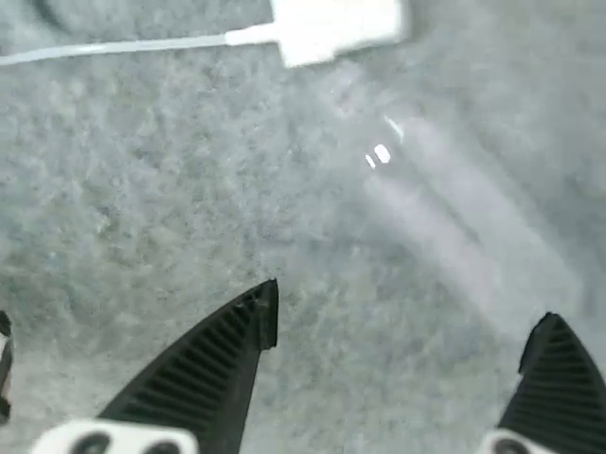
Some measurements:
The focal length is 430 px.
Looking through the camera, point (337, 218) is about 18.6 cm away.
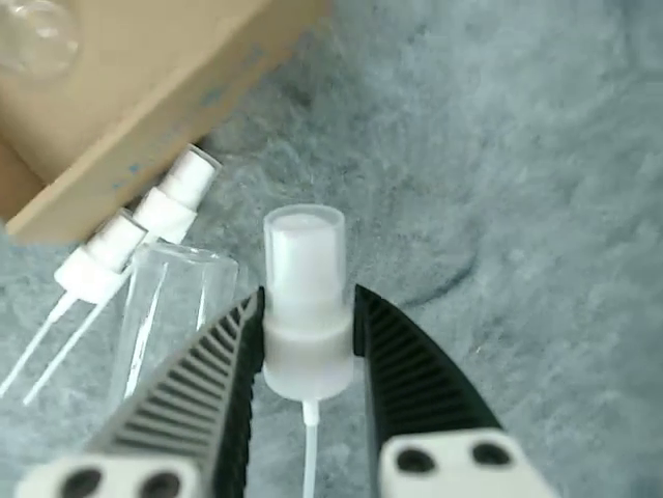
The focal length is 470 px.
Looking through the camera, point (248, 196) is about 23.3 cm away.
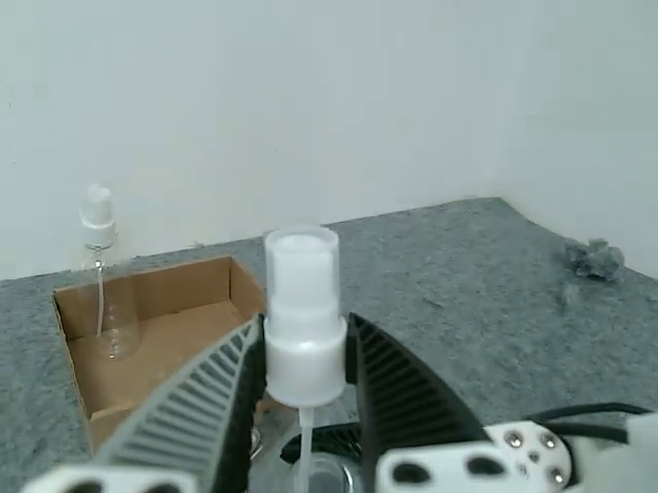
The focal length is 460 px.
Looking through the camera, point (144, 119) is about 46.7 cm away.
